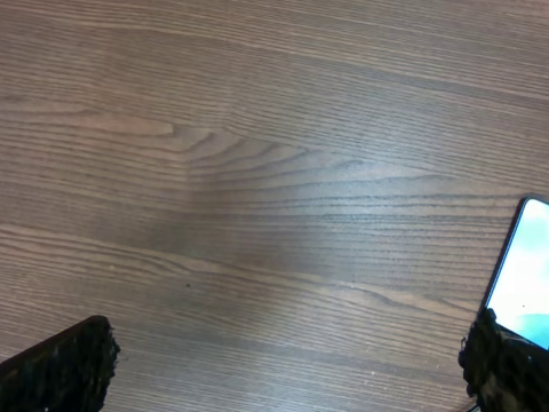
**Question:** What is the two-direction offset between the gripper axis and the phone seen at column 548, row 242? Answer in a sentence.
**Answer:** To line the gripper up with the phone seen at column 548, row 242 in its own frame, it should move 24.8 cm right and 11.8 cm down.

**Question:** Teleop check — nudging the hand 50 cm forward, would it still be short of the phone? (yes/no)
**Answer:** No

